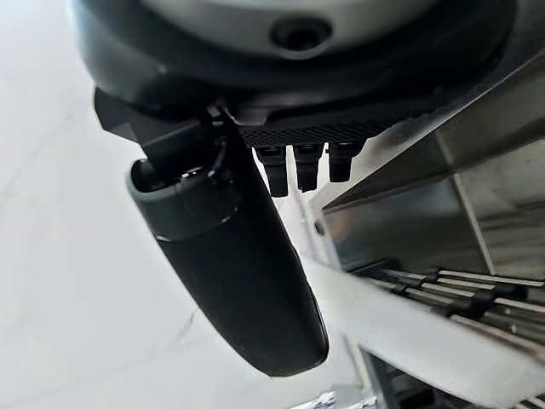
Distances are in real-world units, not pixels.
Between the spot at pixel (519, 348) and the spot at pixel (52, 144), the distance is 66.4 cm.
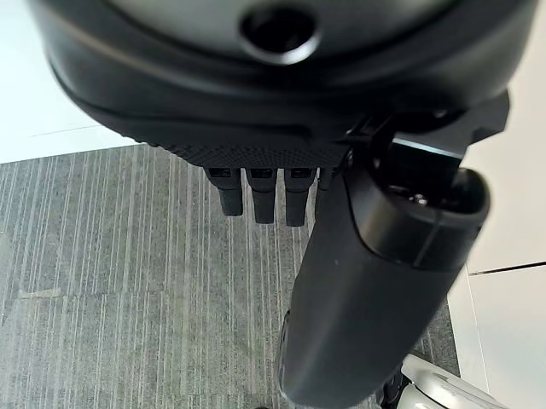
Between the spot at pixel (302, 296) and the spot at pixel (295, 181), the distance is 6.6 cm.
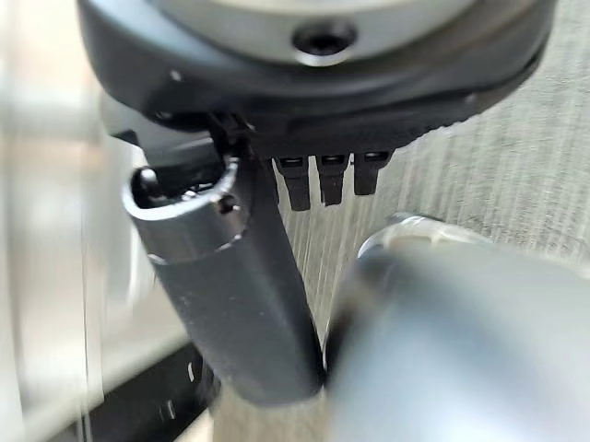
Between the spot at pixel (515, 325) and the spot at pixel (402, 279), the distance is 3.0 cm.
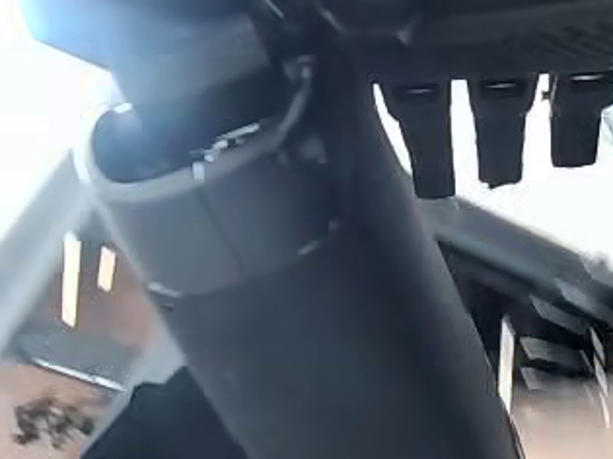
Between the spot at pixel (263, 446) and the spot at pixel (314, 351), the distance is 1.4 cm.
